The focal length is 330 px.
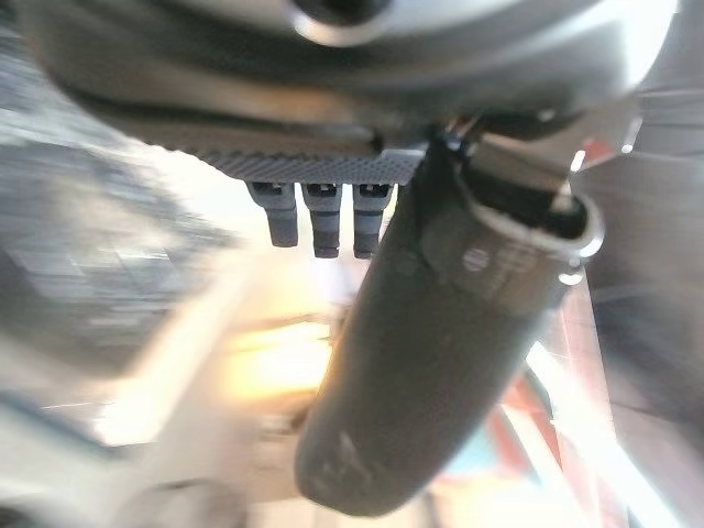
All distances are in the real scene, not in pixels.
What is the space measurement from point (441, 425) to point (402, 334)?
0.025 m

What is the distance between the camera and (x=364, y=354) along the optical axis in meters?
0.074

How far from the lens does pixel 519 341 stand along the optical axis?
6.3 cm

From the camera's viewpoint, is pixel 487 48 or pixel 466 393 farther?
pixel 466 393

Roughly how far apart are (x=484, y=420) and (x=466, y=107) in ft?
0.219

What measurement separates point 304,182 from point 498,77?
0.054 metres

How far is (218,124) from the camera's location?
0.184 feet

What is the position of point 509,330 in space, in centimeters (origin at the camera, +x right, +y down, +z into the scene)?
(2.5, 1.0, 6.0)

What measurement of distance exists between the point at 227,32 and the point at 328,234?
0.130 m

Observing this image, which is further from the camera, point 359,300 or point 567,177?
point 359,300

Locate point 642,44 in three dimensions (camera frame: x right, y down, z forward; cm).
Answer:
(3.5, -3.0, 4.2)

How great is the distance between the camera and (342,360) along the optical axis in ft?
0.266

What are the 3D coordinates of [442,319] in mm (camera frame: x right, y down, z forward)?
(14, 8, 61)

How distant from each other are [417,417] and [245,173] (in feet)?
0.224

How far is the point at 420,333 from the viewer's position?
0.064 m

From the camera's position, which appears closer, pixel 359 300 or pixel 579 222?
pixel 579 222

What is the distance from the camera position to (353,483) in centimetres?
8.9

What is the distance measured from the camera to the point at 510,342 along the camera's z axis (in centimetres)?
6.2

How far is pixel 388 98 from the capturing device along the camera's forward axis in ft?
0.161

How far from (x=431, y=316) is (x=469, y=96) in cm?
3.6

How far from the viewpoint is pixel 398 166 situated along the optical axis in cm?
7.3
